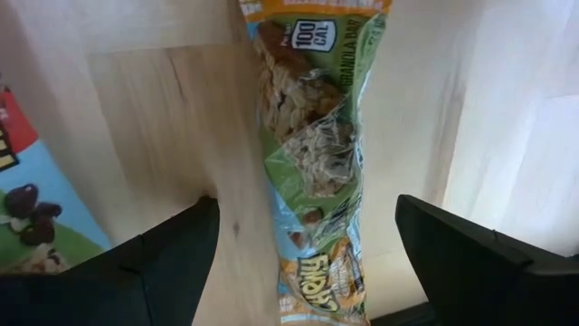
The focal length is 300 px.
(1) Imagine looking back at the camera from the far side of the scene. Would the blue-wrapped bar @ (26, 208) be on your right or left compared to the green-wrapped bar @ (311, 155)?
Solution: right
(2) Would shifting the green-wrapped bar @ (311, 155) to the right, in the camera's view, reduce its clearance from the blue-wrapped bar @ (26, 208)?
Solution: no
